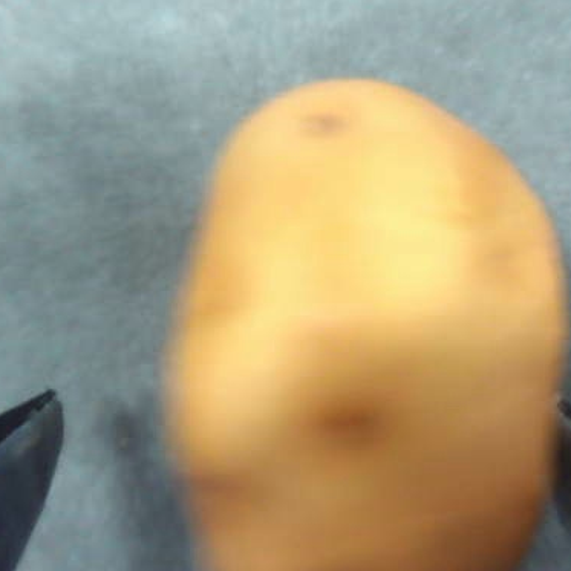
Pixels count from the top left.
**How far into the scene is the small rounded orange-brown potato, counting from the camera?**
The estimated depth of the small rounded orange-brown potato from the camera is 3.7 inches.

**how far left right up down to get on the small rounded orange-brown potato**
To aim the arm at the small rounded orange-brown potato, jog it 0.2 inches right and 1.2 inches up.

